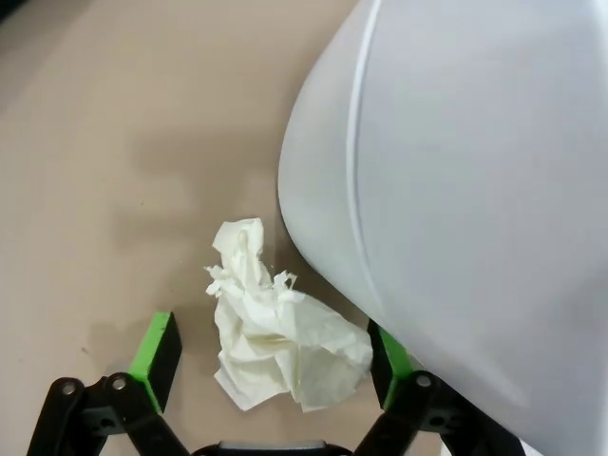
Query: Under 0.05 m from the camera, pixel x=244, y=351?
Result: No.
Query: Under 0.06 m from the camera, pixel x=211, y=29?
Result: No.
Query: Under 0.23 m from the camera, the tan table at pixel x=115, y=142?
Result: Yes.
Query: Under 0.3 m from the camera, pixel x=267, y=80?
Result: Yes.
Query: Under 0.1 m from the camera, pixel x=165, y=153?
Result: No.
